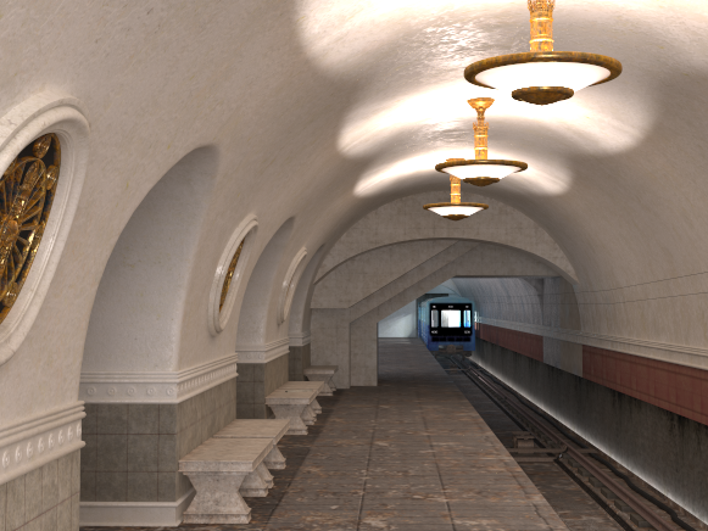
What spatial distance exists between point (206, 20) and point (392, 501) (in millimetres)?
5663

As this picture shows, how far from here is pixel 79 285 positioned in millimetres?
5782

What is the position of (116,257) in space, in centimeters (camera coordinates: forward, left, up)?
(867, 190, 7)

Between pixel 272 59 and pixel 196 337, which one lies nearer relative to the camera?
pixel 272 59

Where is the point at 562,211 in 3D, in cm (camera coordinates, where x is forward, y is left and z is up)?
(1814, -351, 92)

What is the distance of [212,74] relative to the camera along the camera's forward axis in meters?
6.17

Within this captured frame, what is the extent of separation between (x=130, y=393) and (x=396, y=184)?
1043 cm

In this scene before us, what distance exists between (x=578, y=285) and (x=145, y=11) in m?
17.6

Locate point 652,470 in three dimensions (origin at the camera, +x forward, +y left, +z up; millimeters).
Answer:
(16529, -4540, -3116)

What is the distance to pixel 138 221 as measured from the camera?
8467 mm

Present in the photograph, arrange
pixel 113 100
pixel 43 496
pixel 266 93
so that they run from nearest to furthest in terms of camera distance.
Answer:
pixel 113 100, pixel 43 496, pixel 266 93

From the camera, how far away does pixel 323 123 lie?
10.00 m

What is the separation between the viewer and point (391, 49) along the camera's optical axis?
859 cm

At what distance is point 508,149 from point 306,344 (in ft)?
25.9

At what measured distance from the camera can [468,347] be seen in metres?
48.4

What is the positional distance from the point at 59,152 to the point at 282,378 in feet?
41.3

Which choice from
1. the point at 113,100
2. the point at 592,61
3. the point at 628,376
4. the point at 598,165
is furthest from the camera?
the point at 628,376

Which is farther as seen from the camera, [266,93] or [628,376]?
[628,376]

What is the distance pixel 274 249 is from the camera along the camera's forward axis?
14.3 metres

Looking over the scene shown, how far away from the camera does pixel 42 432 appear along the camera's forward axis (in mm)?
5369

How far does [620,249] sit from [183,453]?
9.29m

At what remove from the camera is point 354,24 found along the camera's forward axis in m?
7.38
